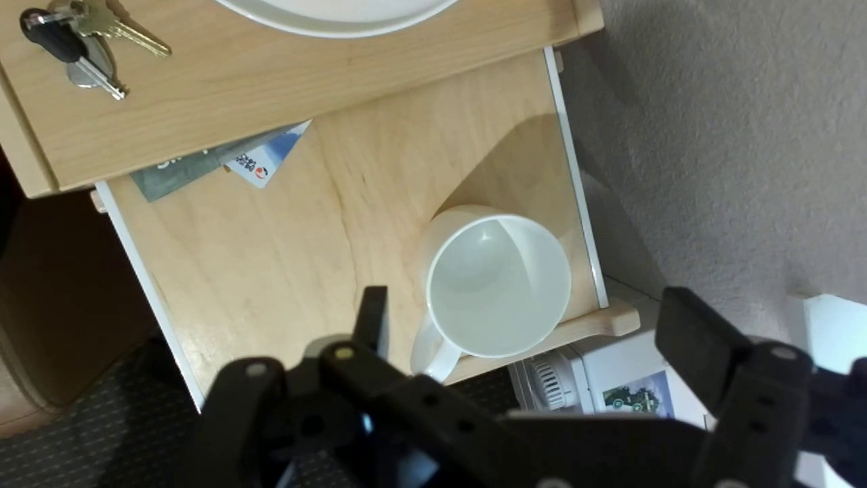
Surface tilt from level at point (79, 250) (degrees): 87°
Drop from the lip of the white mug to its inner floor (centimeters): 8.8 centimetres
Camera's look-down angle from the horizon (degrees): 75°
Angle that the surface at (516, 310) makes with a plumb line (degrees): 10°
